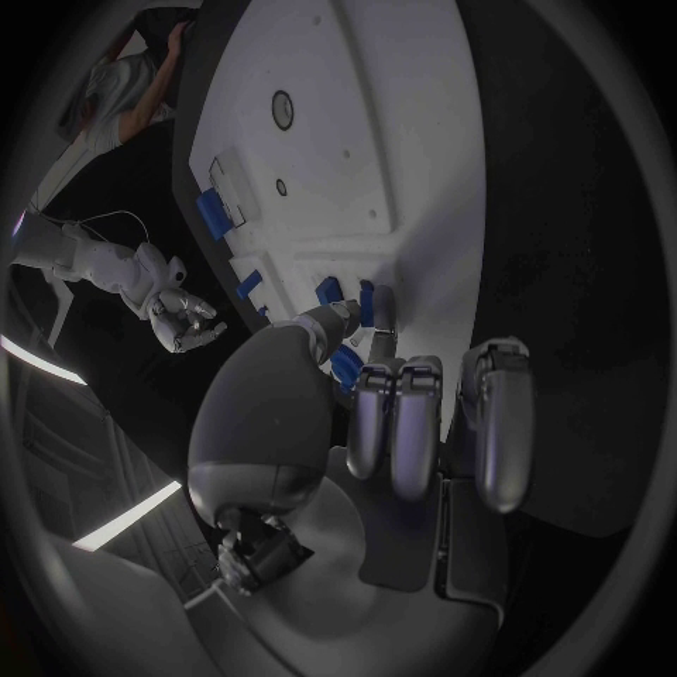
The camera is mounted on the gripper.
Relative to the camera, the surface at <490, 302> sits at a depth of 9.2 centimetres.
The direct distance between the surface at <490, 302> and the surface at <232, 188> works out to 23.7 centimetres.
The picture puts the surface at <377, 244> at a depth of 12.2 centimetres.
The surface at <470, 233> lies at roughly 7.9 centimetres from the camera.
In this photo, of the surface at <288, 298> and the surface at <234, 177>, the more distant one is the surface at <288, 298>.
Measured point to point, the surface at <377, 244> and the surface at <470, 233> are 6.1 centimetres apart.
